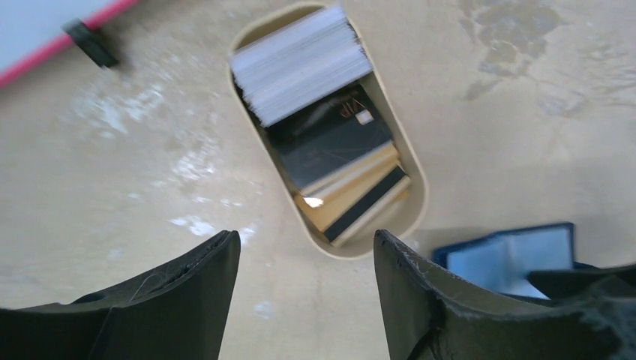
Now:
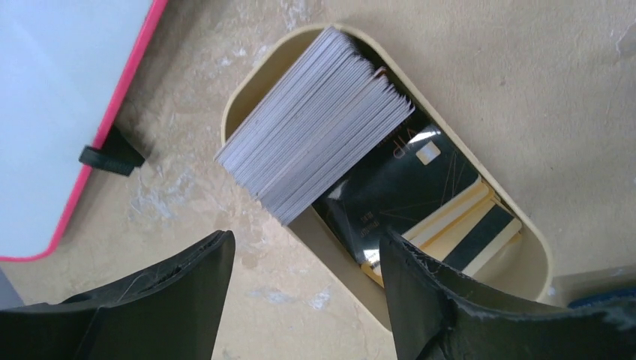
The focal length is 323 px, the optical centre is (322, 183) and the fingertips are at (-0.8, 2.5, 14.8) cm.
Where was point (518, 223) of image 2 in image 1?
[408, 179]
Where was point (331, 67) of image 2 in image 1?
[335, 26]
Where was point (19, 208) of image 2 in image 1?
out of view
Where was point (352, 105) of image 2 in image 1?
[339, 53]
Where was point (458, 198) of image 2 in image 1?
[376, 153]
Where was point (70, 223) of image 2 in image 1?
out of view
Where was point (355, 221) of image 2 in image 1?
[303, 155]
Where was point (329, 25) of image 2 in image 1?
[338, 4]
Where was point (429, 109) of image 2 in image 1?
[377, 75]
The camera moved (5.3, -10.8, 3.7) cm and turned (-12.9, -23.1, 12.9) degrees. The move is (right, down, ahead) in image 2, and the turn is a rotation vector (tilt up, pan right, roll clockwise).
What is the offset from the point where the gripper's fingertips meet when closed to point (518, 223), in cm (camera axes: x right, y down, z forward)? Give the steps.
Same point in image 1: (408, 179)
Lens distortion: small
With the camera's turn undone = (408, 179) rotated by (12.9, 23.1, -12.9) degrees = (568, 52)
Parallax in y = 52 − 223 = -171 px
Pixels from centre = 52 − 183 = -131 px
Depth = (focal length × move down − pixels from centre × move ahead) ÷ parallax = (323 × (-10.8) − (-131) × 3.7) ÷ (-171) = (-3488.4 − (-484.7)) ÷ (-171) = -3003.7 ÷ (-171) = 17.6 cm
Right of the camera = (x − centre x) × depth ÷ focal length = (518 − 322) × 17.6 ÷ 323 = 10.7 cm
Down from the camera = (y − centre y) × depth ÷ focal length = (223 − 183) × 17.6 ÷ 323 = 2.2 cm
From the fingertips = (right, down, depth) − fingertips = (10.7, 2.2, 17.6) − (-0.8, 2.5, 14.8) = (11.5, -0.3, 2.8) cm
Between the fingers? no
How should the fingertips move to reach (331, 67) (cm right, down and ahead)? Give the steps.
Same point in image 1: (335, 26)
Lens distortion: small
With the camera's turn undone = (335, 26) rotated by (12.9, 23.1, -12.9) degrees = (432, -113)
Parallax in y = -113 − 67 = -180 px
Pixels from centre = -113 − 183 = -296 px
Depth = (focal length × move down − pixels from centre × move ahead) ÷ parallax = (323 × (-10.8) − (-296) × 3.7) ÷ (-180) = (-3488.4 − (-1095.2)) ÷ (-180) = -2393.2 ÷ (-180) = 13.3 cm
Right of the camera = (x − centre x) × depth ÷ focal length = (331 − 322) × 13.3 ÷ 323 = 0.4 cm
Down from the camera = (y − centre y) × depth ÷ focal length = (67 − 183) × 13.3 ÷ 323 = -4.8 cm
From the fingertips = (right, down, depth) − fingertips = (0.4, -4.8, 13.3) − (-0.8, 2.5, 14.8) = (1.2, -7.3, -1.5) cm
Between the fingers? no
